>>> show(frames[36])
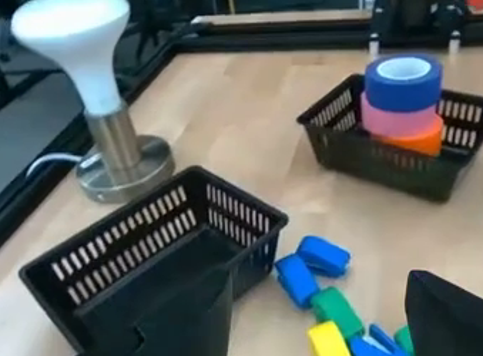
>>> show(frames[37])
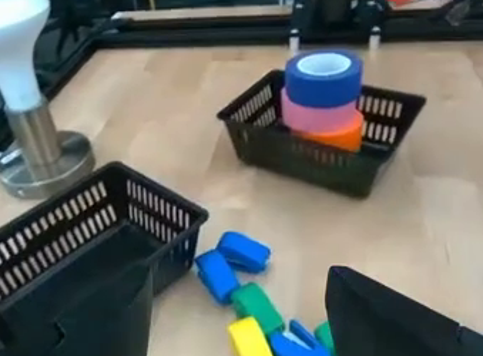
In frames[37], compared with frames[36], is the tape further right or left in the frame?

left

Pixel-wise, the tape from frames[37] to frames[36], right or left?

right

